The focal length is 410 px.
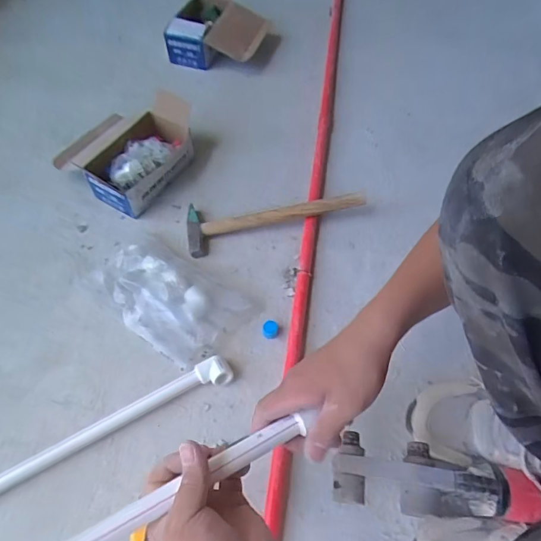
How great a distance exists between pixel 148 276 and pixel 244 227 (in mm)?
185

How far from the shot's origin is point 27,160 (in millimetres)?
808

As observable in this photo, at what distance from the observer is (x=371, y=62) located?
0.769m

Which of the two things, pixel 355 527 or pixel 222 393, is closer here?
pixel 355 527

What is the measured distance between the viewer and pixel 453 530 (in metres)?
0.449

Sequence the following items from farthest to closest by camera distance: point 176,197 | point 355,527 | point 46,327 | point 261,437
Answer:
1. point 176,197
2. point 46,327
3. point 355,527
4. point 261,437

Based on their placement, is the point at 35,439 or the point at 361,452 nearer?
the point at 361,452

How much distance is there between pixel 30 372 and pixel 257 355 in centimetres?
33.0

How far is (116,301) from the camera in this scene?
0.624m

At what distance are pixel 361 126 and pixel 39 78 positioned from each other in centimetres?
77.8

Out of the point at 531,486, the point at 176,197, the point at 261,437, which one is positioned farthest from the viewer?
the point at 176,197

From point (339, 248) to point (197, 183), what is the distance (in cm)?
31.0

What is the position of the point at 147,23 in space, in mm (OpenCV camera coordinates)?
(-280, -563, 925)

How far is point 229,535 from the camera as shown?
30.9 centimetres

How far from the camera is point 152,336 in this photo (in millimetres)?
599

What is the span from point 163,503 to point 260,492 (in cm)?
20.5

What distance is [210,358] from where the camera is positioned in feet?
1.869

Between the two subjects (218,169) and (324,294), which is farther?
(218,169)

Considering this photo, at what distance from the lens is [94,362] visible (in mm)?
597

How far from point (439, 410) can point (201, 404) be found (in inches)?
12.48

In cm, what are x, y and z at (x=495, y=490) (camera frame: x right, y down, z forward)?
(23.7, 23.2, 42.7)

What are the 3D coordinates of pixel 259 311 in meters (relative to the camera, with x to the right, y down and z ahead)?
(-0.017, 0.063, 0.631)

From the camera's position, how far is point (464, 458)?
1.587 ft
